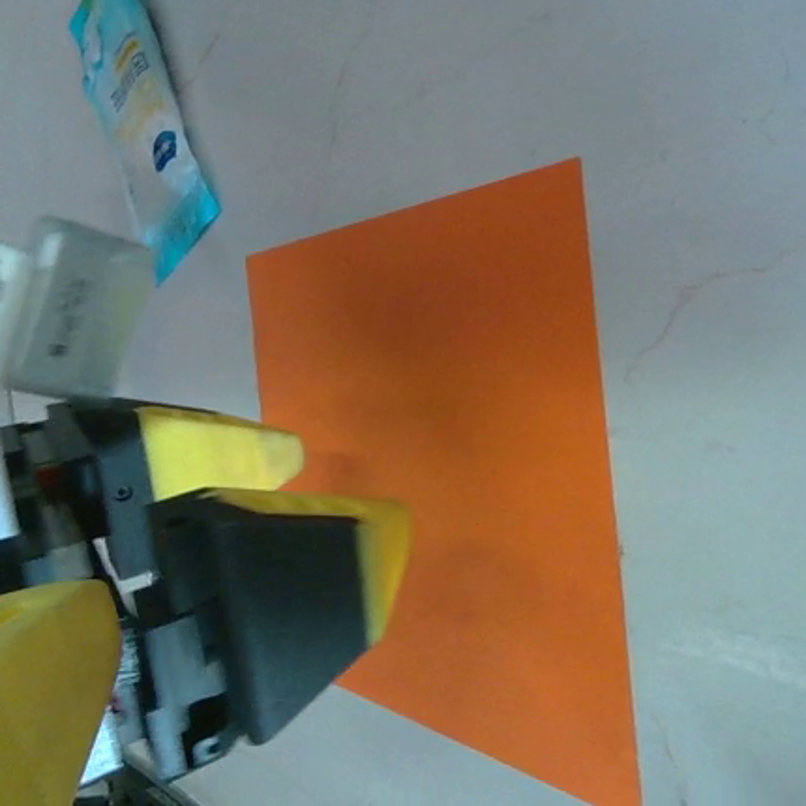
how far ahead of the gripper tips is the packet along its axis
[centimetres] 33.3cm or so.
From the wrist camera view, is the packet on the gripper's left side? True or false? True.
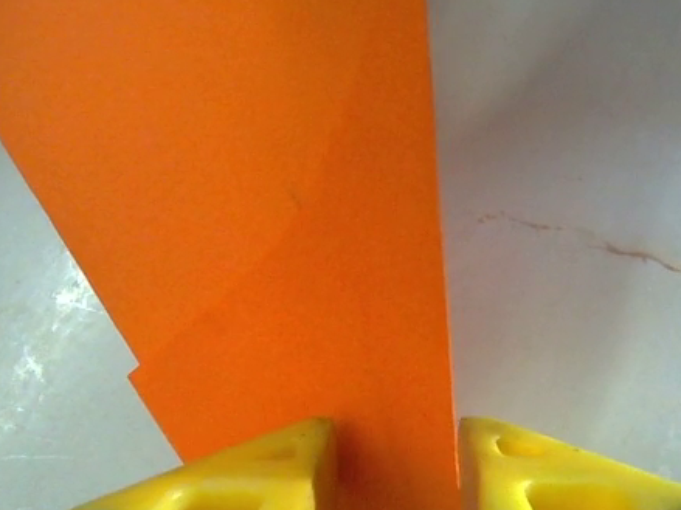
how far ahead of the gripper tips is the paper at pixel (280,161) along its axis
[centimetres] 3.8cm or so.
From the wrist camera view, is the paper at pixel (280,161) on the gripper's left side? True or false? True.
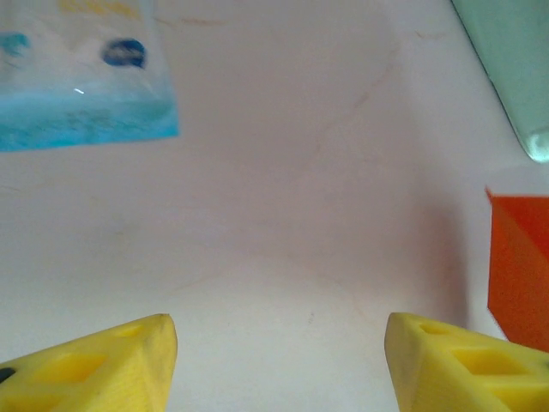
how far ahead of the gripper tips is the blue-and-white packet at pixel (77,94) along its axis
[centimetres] 11.5cm or so.
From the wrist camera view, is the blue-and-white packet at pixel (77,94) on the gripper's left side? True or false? True.
